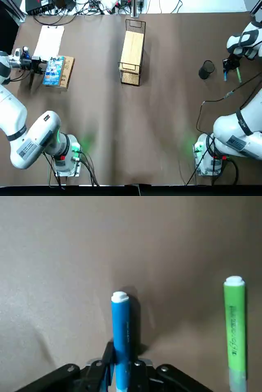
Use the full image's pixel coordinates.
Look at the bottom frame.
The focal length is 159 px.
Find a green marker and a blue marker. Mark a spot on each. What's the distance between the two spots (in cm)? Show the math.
Green marker: at (234, 326), depth ~ 14.5 cm
Blue marker: at (120, 331), depth ~ 13.2 cm
Gap across the image ~ 10.4 cm
Depth gap = 14.5 - 13.2 = 1.3 cm
Distance = sqrt(gap across the image**2 + depth gap**2) = sqrt(10.4**2 + 1.3**2) = 10.5 cm
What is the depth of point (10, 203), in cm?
11.5
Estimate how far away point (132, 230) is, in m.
0.12
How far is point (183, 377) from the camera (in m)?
0.09
